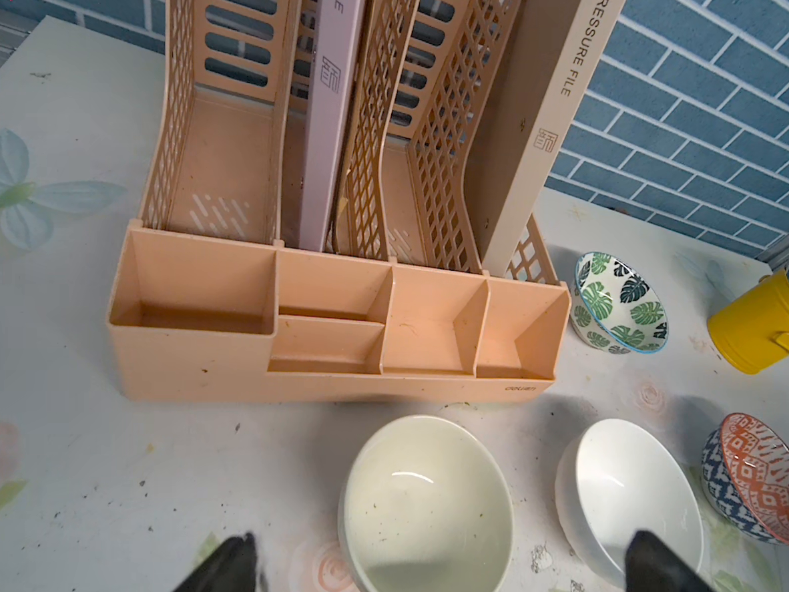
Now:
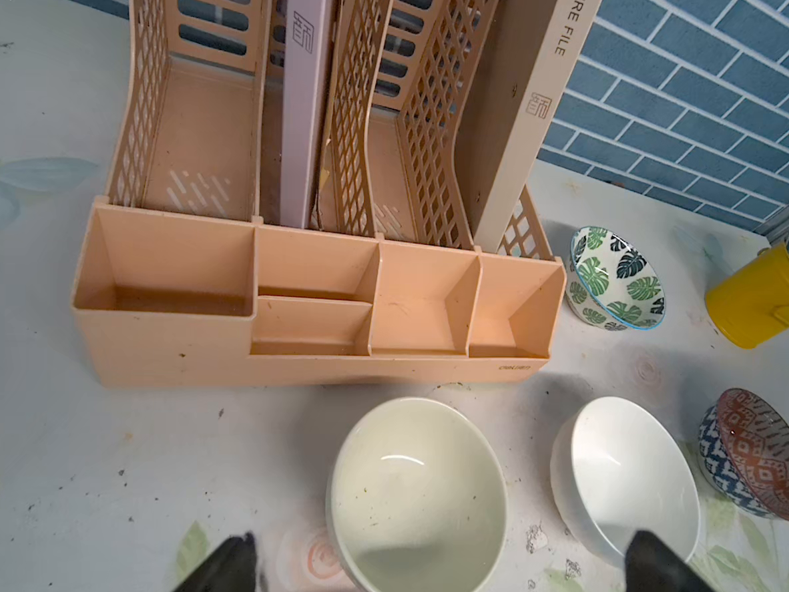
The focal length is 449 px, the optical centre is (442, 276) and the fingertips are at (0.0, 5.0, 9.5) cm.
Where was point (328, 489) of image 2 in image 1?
[340, 504]
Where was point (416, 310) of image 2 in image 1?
[425, 331]
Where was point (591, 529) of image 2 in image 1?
[595, 549]
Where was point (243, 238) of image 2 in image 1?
[265, 260]
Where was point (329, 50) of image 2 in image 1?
[352, 89]
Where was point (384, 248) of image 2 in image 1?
[397, 271]
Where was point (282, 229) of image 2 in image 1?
[302, 253]
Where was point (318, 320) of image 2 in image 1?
[333, 339]
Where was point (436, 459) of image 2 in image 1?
[444, 477]
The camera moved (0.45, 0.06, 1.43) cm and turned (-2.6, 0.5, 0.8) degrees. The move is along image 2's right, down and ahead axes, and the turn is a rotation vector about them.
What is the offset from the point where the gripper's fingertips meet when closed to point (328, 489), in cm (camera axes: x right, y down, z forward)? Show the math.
Match in image 1: (340, 504)
Lens distortion: small
Corrected for the turn = (340, 504) rotated by (2.6, -0.5, -0.8) degrees = (341, 481)
Shift in x = 341 - 328 = 13 px
Pixels from centre = 341 - 442 = -101 px
Depth = (focal length * move right - pixels from centre * move ahead) / shift = (449 * 0.45 - (-101) * 1.43) / 13 = (202.05 - (-144.43)) / 13 = 346.48 / 13 = 26.7 cm
Right of the camera ≈ -6.8 cm
Down from the camera ≈ 11.7 cm
Offset = (right, down, depth) - fingertips = (-6.8, 11.7, 26.7) - (0.0, 5.0, 9.5) = (-6.8, 6.7, 17.2) cm
Would closing now pinch that exact spot? no
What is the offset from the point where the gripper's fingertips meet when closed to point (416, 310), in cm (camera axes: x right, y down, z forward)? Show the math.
Match in image 1: (425, 331)
Lens distortion: small
Corrected for the turn = (425, 331) rotated by (2.6, -0.5, -0.8) degrees = (422, 311)
Shift in x = 422 - 416 = 6 px, too small to triangulate
Depth ≈ 36.3 cm
Right of the camera = (x - centre x) * depth / focal length = (416 - 442) * 36.3 / 449 = -2.1 cm
Down from the camera = (y - centre y) * depth / focal length = (310 - 276) * 36.3 / 449 = 2.7 cm
Offset = (right, down, depth) - fingertips = (-2.1, 2.7, 36.3) - (0.0, 5.0, 9.5) = (-2.1, -2.3, 26.8) cm
Would closing now pinch that exact spot? no
